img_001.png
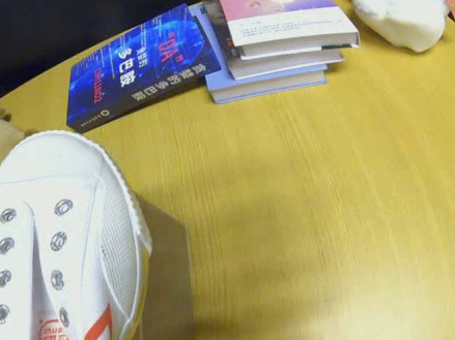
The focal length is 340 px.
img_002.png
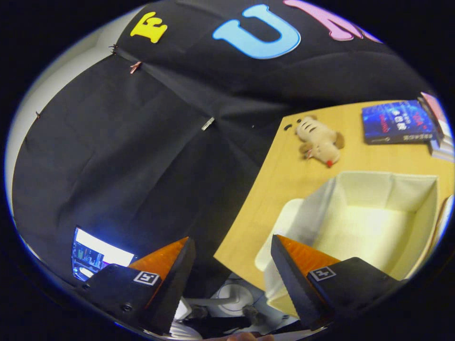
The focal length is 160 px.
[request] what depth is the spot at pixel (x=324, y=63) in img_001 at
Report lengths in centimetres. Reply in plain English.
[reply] Around 43 cm.
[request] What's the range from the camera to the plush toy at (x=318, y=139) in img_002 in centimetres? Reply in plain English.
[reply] Around 42 cm.
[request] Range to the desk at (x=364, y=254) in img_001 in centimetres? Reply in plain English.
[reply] Its depth is about 33 cm.
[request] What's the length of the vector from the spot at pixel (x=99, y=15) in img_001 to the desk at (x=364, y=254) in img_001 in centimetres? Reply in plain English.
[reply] Estimated: 71 cm.
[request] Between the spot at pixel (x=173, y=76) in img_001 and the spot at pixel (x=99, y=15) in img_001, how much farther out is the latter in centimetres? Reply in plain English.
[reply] 19 cm farther.
